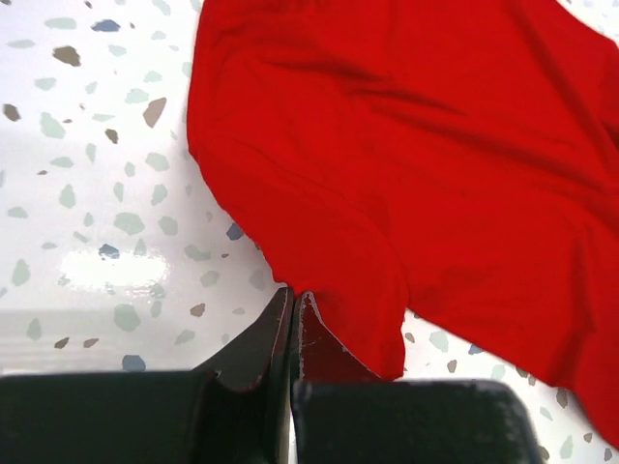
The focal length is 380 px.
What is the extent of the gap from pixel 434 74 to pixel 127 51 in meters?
0.274

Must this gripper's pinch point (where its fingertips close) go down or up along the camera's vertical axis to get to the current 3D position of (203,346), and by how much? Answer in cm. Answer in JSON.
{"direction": "down", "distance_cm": 5.3}

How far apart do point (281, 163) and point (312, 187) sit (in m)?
0.035

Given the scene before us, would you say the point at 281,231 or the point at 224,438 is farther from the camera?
the point at 281,231

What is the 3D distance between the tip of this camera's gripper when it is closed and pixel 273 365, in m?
0.070

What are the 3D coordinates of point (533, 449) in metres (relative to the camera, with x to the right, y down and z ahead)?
(0.018, 0.018, 0.031)

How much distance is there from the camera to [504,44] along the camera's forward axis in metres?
0.396

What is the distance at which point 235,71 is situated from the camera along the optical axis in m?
0.317

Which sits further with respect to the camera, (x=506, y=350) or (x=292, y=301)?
(x=506, y=350)

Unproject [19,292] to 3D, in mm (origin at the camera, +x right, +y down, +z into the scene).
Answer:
(-190, 37, 239)

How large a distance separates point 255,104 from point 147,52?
0.092 m

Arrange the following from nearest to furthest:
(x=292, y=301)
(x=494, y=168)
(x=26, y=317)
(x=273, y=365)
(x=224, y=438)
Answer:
(x=224, y=438) < (x=273, y=365) < (x=292, y=301) < (x=26, y=317) < (x=494, y=168)

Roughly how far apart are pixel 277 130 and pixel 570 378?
332 mm

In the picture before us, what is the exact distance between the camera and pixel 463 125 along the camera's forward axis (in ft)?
1.164

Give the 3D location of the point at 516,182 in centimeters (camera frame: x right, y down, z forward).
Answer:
(19.9, -5.2, 37.0)

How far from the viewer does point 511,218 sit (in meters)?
0.358

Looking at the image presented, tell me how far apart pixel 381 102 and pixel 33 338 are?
0.322 metres

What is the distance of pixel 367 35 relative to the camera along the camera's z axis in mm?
350

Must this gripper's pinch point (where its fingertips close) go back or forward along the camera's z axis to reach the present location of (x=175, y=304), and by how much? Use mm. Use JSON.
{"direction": "forward", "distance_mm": 114}

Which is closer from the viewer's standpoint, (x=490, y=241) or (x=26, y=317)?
(x=26, y=317)

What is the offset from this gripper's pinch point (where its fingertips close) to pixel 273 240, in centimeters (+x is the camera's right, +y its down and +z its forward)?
(-2.2, -2.1, 11.6)

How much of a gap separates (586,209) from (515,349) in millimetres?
180

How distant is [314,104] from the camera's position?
33.0 centimetres

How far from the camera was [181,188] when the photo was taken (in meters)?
0.281

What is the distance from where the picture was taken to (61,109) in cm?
26.9

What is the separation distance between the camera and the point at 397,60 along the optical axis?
0.355 meters

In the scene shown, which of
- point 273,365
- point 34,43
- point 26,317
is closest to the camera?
point 273,365
